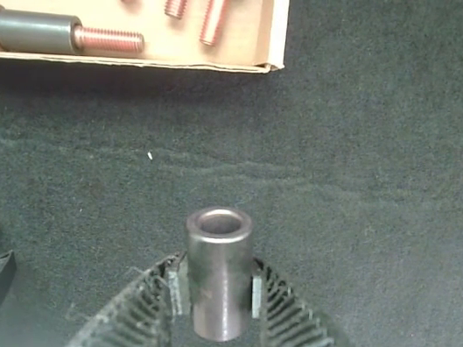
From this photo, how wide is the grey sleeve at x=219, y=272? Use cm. 1.9 centimeters.
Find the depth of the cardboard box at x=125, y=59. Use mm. 178 millimeters.
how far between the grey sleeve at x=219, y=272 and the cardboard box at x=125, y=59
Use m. 0.115 meters.
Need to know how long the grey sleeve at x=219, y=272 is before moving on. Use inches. 1.7 inches.
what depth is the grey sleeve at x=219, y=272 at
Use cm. 11.4 centimeters.
